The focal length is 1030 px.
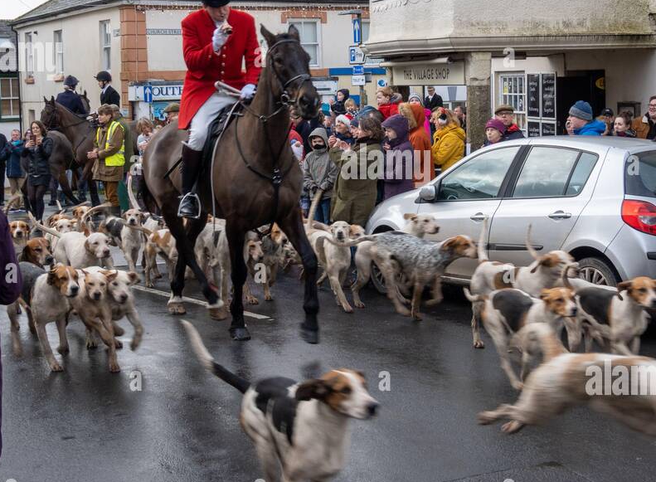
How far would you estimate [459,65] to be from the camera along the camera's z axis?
59.2 ft

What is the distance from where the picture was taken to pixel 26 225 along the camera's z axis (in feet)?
42.7

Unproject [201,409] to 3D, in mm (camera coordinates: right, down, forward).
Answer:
(-907, 1206, 7512)

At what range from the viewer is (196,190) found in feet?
33.6

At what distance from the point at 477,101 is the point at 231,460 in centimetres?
1262

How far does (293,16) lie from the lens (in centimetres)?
3830

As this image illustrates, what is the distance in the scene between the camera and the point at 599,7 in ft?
57.1

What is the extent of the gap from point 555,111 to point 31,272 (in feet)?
39.4

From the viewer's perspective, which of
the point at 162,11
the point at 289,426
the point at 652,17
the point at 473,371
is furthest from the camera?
the point at 162,11

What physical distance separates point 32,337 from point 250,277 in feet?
12.5

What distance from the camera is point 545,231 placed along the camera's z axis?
31.5 feet

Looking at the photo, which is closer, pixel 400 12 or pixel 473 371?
pixel 473 371

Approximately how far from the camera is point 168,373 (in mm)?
8606

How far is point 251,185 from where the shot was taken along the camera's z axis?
374 inches

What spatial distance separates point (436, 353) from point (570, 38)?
1004cm

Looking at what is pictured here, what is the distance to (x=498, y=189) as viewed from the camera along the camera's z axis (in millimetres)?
10407

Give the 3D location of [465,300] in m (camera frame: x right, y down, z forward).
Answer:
(1.53, 0.67, 11.45)

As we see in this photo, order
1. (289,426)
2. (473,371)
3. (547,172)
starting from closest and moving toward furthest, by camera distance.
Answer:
(289,426)
(473,371)
(547,172)

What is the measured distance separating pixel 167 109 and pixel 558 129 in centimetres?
719

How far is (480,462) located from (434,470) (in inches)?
12.1

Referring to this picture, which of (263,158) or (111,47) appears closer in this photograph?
(263,158)

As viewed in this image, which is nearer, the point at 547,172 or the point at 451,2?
the point at 547,172

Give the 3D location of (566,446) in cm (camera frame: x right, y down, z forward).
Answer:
(149, 129, 642)
